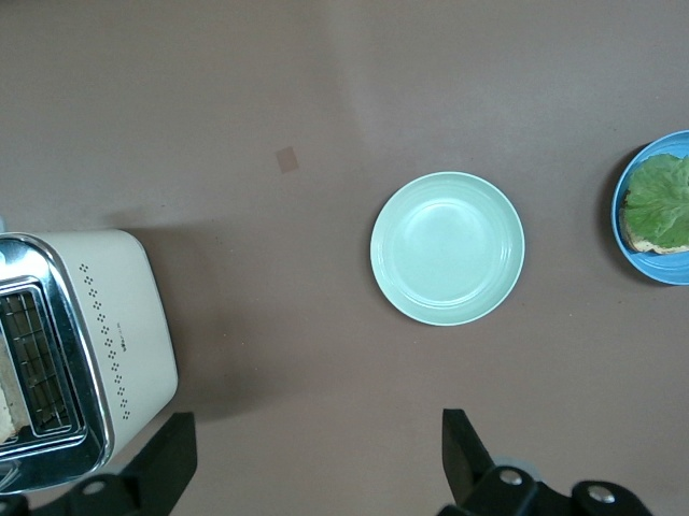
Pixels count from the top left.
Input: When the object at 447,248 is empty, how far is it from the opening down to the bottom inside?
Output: Approximately 0.012 metres
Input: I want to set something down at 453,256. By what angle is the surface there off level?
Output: Approximately 0 degrees
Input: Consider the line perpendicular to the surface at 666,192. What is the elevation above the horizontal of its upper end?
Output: Approximately 69 degrees
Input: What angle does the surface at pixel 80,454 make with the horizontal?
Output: Approximately 4 degrees
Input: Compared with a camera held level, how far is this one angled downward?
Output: Approximately 85 degrees
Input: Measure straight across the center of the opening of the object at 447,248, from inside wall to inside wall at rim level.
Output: Approximately 0.184 metres
